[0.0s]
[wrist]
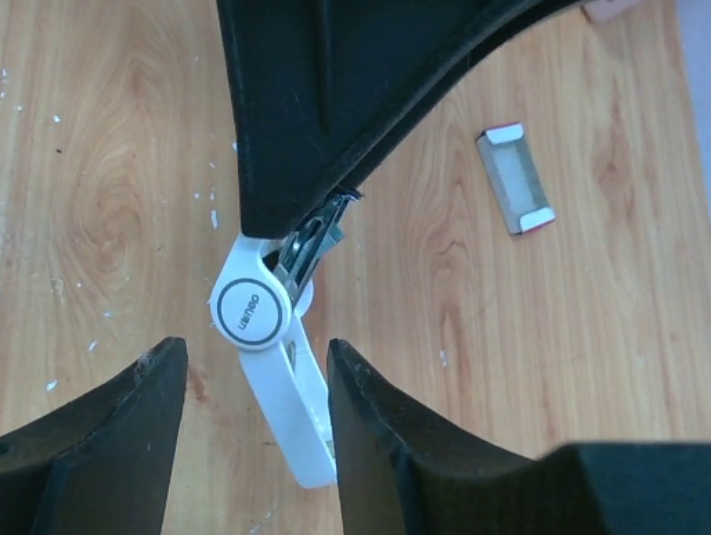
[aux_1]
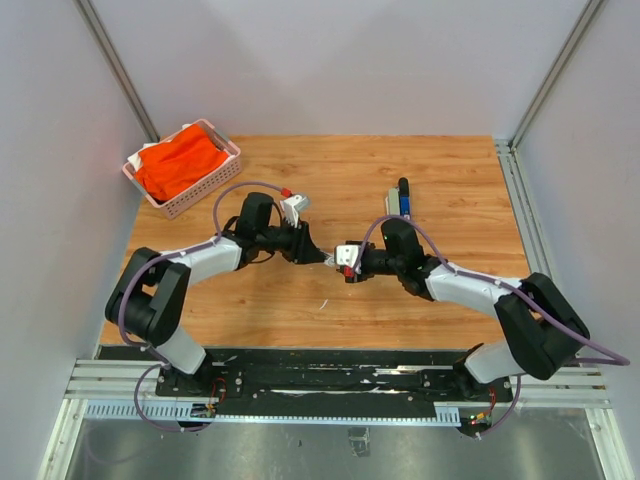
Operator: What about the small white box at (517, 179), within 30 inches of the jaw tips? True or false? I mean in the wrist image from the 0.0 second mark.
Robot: true
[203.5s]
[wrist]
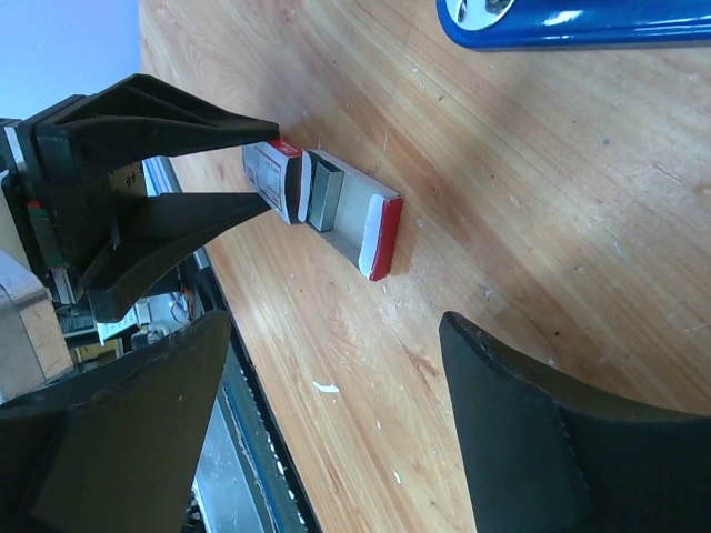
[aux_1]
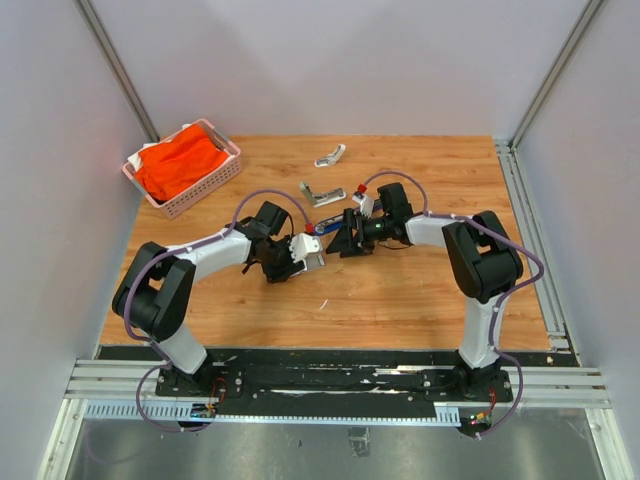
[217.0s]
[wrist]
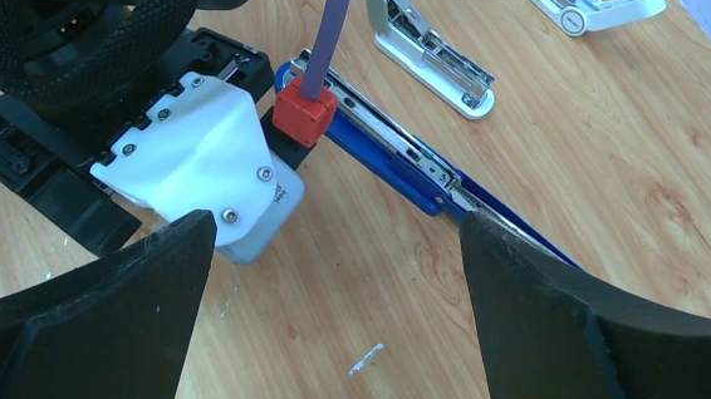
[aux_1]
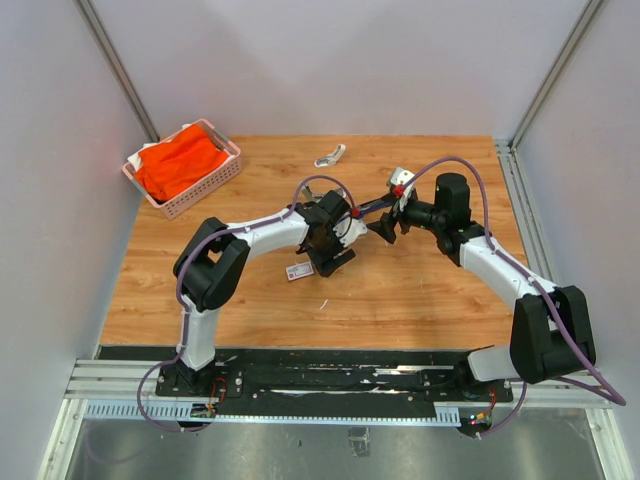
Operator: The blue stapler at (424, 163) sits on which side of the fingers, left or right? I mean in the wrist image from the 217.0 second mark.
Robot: right
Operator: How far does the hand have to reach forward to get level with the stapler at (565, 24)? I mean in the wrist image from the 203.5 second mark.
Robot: 1.2 inches
